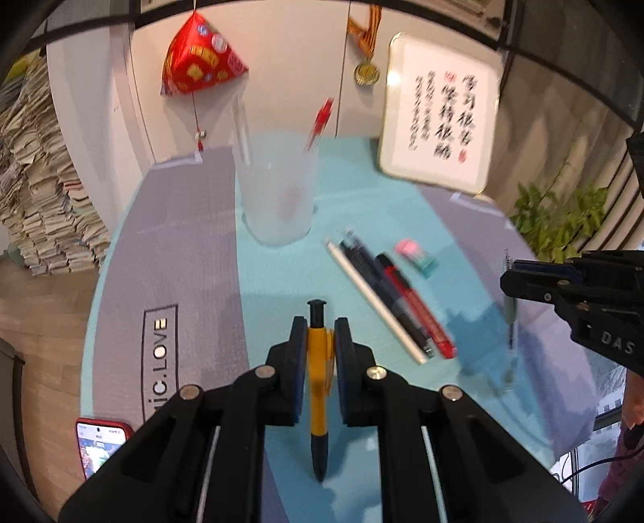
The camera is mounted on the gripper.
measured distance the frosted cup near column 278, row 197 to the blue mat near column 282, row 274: 7.1 centimetres
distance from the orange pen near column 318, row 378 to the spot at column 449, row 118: 38.4 centimetres
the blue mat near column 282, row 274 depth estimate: 22.8 centimetres
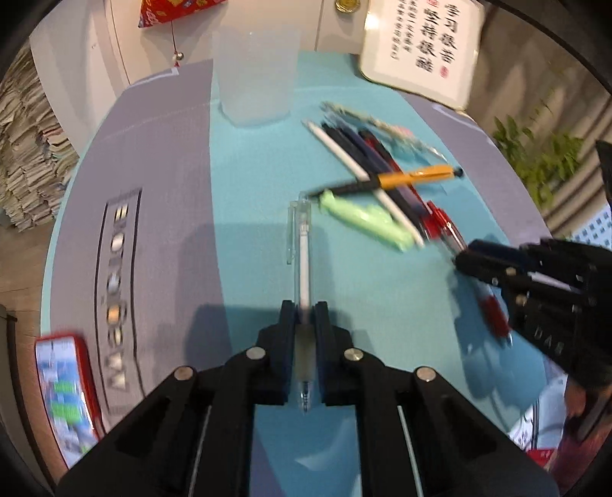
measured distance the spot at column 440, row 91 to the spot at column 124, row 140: 43.8 centimetres
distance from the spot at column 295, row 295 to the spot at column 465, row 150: 27.5 centimetres
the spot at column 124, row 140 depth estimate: 17.7 centimetres
